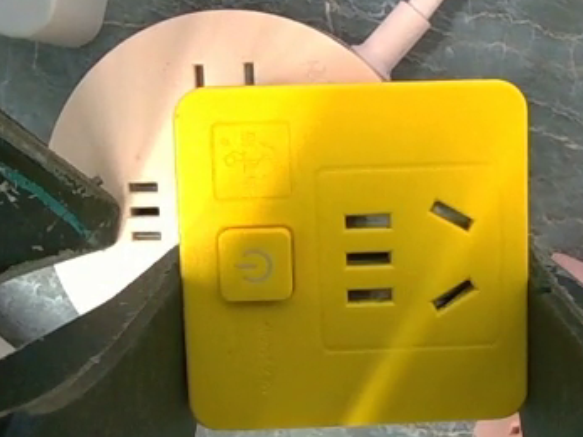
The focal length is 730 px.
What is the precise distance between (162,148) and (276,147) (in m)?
0.074

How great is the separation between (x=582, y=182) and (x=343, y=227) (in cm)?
11.2

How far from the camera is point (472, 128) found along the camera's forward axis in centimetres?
11.7

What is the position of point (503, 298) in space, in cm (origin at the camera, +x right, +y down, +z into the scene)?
(3.6, 1.4, 12.1)

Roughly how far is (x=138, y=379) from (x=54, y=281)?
13.6cm

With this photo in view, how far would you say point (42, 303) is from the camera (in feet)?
0.758

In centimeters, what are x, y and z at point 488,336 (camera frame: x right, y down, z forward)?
(3.4, 2.0, 12.2)

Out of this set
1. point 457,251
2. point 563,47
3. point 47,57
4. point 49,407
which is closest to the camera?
point 49,407

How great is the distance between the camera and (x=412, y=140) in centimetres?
11.8

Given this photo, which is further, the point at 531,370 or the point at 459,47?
the point at 459,47

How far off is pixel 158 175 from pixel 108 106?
2.1cm

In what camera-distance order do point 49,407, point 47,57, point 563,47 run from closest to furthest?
point 49,407 → point 563,47 → point 47,57

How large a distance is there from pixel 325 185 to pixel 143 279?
0.034 m

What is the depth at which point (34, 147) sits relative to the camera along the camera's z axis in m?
0.160

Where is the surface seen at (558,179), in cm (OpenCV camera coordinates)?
(7.8, -1.1, 20.3)

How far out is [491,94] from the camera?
11.7cm

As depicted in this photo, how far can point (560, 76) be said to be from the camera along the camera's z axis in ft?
0.651

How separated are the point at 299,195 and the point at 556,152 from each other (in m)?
0.112

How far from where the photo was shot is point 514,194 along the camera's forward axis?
118 mm

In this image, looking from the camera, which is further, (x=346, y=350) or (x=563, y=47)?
(x=563, y=47)

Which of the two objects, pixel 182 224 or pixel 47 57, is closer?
pixel 182 224

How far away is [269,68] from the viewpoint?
18.0cm

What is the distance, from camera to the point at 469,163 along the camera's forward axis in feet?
0.388
